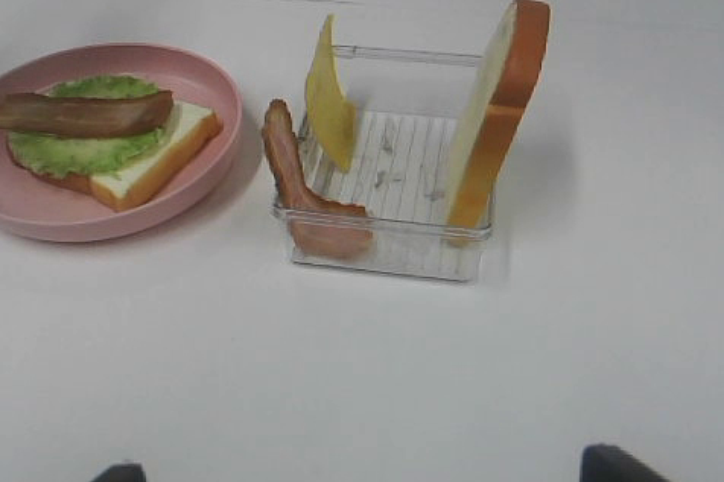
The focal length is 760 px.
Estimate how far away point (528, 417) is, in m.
0.41
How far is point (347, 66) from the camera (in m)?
0.58
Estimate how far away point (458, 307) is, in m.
0.46
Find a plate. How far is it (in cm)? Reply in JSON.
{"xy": [34, 209], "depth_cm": 51.5}
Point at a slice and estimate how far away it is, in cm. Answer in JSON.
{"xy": [513, 57], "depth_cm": 41.2}
